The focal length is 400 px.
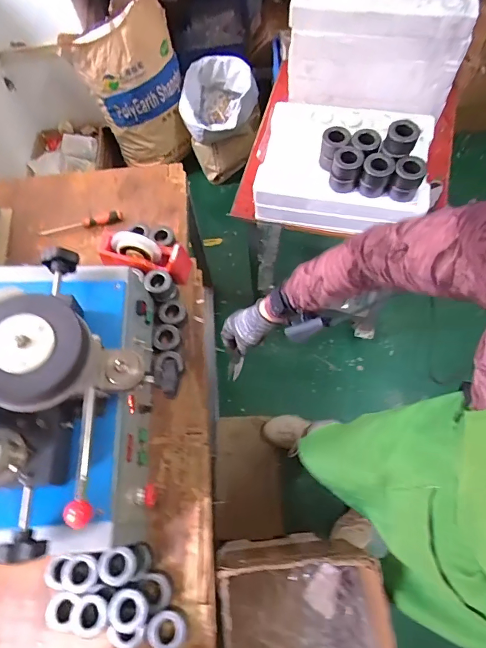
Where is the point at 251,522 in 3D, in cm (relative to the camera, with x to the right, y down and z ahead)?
(2.6, 63.5, 127.6)

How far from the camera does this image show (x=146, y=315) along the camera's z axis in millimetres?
825

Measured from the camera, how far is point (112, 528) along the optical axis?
606mm

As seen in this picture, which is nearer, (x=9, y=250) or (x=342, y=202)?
(x=342, y=202)

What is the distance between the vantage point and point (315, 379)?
59.08 inches

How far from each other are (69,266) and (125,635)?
0.632m

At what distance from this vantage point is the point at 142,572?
70.2cm

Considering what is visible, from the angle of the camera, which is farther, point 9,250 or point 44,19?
point 44,19

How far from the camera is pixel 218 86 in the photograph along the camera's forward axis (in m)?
1.730

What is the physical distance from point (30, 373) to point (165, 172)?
0.797 m

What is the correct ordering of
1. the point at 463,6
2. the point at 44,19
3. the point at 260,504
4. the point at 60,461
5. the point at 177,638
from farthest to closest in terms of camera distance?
1. the point at 44,19
2. the point at 260,504
3. the point at 463,6
4. the point at 177,638
5. the point at 60,461

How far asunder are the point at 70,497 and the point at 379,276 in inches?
21.47

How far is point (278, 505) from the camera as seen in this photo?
4.298 ft

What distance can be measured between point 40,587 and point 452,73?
134.4cm

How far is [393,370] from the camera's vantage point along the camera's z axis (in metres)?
1.497

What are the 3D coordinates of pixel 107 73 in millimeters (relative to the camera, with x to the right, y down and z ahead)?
(-488, -901, 1432)

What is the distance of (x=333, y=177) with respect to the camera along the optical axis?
0.845 meters

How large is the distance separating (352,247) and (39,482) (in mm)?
535

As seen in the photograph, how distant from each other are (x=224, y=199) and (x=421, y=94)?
105.0cm

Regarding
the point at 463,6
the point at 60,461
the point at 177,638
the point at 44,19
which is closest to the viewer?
the point at 60,461

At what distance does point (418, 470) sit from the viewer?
0.527 meters

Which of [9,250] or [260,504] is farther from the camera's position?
[260,504]

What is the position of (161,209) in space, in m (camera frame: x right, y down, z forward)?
(-0.220, -0.308, 1.077)
